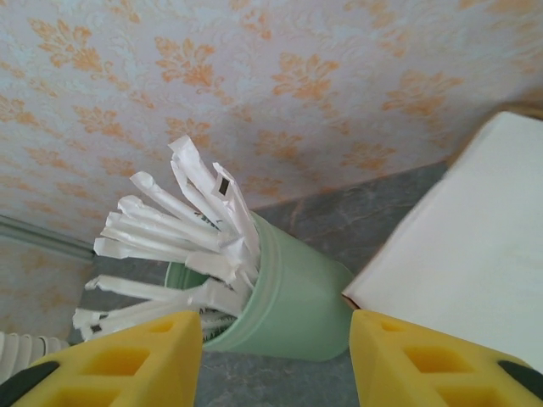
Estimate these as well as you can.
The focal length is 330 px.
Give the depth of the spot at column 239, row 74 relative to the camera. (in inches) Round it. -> 11 in.
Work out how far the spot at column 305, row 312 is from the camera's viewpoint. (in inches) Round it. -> 10 in.
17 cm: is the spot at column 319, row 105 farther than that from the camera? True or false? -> True.
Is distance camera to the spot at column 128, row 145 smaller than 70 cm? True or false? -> True.
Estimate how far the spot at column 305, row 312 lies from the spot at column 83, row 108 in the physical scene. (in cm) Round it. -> 29 cm.
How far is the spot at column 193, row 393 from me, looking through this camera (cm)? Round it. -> 9 cm.
